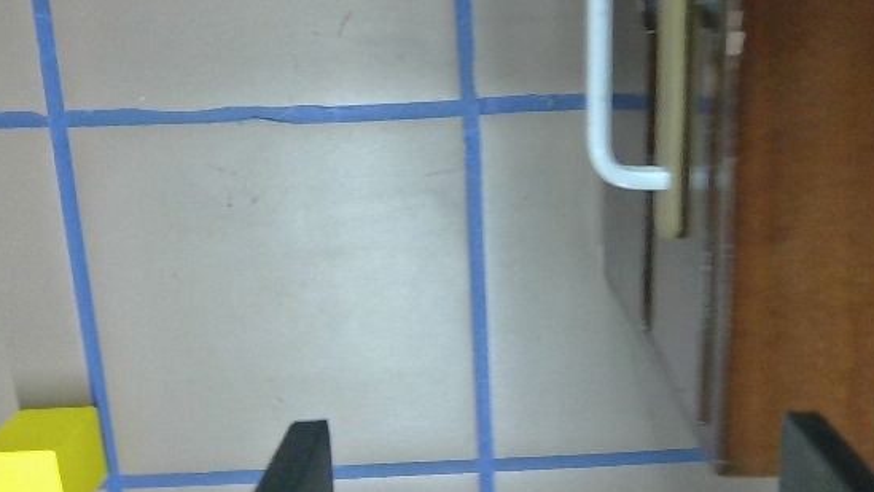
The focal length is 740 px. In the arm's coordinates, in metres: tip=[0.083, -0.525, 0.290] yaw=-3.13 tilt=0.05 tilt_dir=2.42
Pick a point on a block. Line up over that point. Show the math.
Block: at (45, 460)
Where the gripper would land: (497, 190)
Error right in the picture ≈ -0.265 m
Error up in the picture ≈ -0.142 m
Picture right, in the arm's axes = (cos(yaw), sin(yaw)) = (cos(-3.13), sin(-3.13)) = (-1.000, -0.012)
Picture up, in the arm's axes = (-sin(yaw), cos(yaw)) = (0.012, -1.000)
Move = error right × picture right + error up × picture up = -0.265 × (-1.000, -0.012) + (-0.142) × (0.012, -1.000) = (0.263, 0.145) m
Goal = tip + move = (0.083, -0.525) + (0.263, 0.145) = (0.346, -0.380) m
Length of the move = √(0.263² + 0.145²) = 0.300 m
Lined up before the move (within 0.02 m)? 0.300 ≥ 0.02, so no
